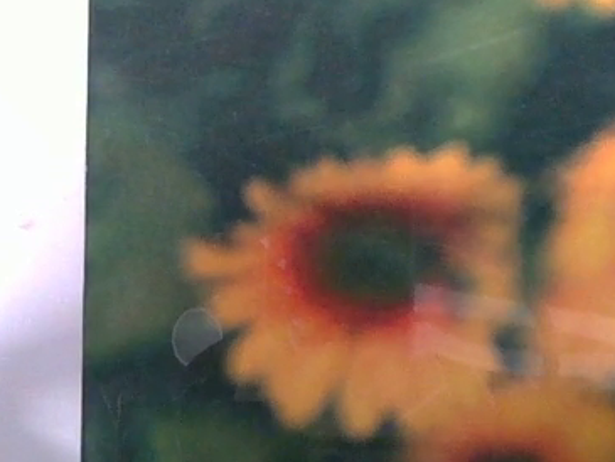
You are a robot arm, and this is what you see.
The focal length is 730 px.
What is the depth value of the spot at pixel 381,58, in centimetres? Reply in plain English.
In this image, the depth of the spot at pixel 381,58 is roughly 10.9 centimetres.

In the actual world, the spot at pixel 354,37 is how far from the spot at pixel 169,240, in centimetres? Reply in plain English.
The straight-line distance between the spot at pixel 354,37 and the spot at pixel 169,240 is 4.1 centimetres.

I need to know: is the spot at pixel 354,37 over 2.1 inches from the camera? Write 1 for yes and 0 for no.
1

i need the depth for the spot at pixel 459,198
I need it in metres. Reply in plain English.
The spot at pixel 459,198 lies at roughly 0.108 metres from the camera.

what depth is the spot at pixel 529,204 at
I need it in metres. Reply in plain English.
From the lens, the spot at pixel 529,204 is about 0.108 metres away.

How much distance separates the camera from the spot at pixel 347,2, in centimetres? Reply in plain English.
The spot at pixel 347,2 lies at roughly 10.9 centimetres from the camera.

